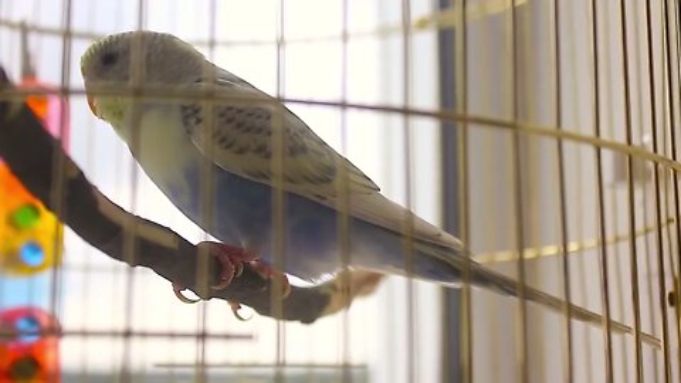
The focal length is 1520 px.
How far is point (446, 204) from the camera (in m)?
0.60
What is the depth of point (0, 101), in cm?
35.2
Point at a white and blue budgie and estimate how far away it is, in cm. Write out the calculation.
Pixel: (260, 168)
Edge pixels: (81, 61), (558, 304)
Apparent span = √((558 - 81)² + (304 - 61)²) = 535 px
Actual span ≈ 15.0 cm
Depth = focal length · actual span / apparent span = 1520 · 15.0 / 535 = 42.6 cm
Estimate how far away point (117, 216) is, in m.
0.37
